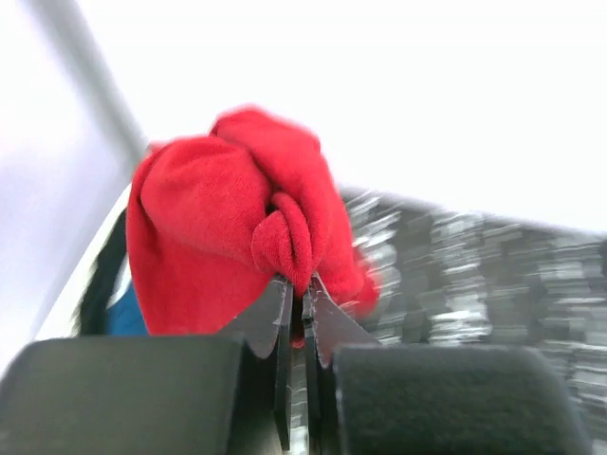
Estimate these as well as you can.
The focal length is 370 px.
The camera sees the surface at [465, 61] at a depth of 38.0 cm.
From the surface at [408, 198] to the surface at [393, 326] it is 22.2 cm.
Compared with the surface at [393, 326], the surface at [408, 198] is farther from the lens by 9.4 cm.
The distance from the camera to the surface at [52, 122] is 41.4 cm.
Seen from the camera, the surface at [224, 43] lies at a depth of 40.6 cm.
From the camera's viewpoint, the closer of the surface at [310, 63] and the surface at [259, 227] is the surface at [259, 227].
